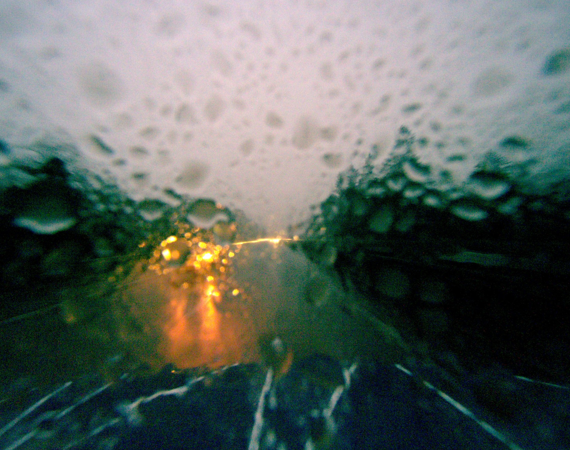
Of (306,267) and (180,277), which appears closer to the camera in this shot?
(180,277)

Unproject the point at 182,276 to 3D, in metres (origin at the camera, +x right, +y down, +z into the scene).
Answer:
(-4.87, 2.46, 11.22)

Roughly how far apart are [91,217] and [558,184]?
3969 cm

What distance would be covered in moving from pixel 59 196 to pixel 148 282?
3349 cm

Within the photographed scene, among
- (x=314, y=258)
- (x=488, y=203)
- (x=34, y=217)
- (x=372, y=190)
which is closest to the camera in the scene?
(x=314, y=258)

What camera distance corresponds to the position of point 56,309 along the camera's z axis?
19.9 feet

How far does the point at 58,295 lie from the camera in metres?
7.81

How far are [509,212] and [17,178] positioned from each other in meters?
56.5

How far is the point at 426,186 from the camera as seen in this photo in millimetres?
58662

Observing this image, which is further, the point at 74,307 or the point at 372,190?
the point at 372,190

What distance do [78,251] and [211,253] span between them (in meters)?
30.5

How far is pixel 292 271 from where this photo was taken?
1177cm

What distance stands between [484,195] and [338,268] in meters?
45.7

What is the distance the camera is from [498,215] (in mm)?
32493

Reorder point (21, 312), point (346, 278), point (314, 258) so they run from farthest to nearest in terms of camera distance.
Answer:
point (314, 258)
point (346, 278)
point (21, 312)

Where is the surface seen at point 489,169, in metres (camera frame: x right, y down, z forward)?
(52.17, -13.88, 66.24)

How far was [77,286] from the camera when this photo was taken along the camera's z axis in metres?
9.43

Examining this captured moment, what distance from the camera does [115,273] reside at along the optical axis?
1328cm

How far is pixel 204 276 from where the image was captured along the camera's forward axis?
35.9ft

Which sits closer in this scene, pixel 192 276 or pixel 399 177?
pixel 192 276

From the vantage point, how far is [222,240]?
69611mm

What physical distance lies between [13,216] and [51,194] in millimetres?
6842

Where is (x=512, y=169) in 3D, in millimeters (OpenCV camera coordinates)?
(27085, -6493, 31089)
